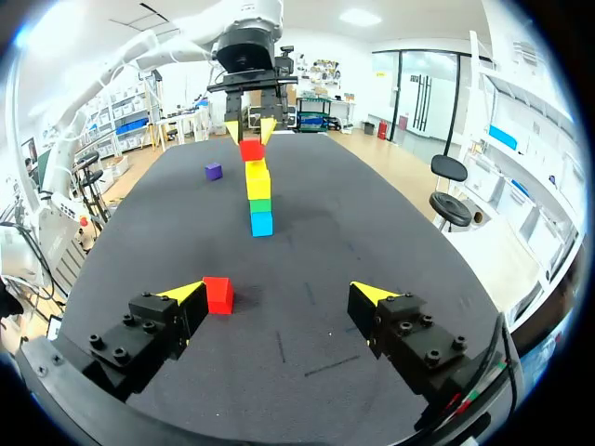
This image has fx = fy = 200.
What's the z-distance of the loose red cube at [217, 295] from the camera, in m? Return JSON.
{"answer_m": 0.177}
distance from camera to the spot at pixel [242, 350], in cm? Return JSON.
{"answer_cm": 15.7}
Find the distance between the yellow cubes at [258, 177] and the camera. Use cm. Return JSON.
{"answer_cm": 25.0}
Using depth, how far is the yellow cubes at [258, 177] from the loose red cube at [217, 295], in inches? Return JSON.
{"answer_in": 6.0}
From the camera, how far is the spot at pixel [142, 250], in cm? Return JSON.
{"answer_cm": 25.1}
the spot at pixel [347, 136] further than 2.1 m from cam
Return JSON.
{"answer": true}
